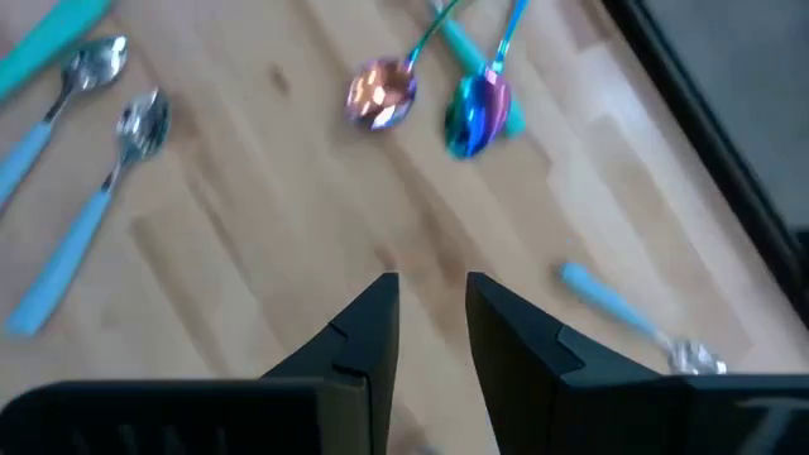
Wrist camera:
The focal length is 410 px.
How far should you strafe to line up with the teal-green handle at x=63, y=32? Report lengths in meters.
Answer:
left 0.220
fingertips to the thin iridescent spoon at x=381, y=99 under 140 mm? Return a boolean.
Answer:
false
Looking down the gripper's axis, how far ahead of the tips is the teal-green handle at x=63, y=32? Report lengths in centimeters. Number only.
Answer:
18.1
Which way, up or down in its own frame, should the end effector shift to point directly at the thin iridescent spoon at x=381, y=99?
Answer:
up
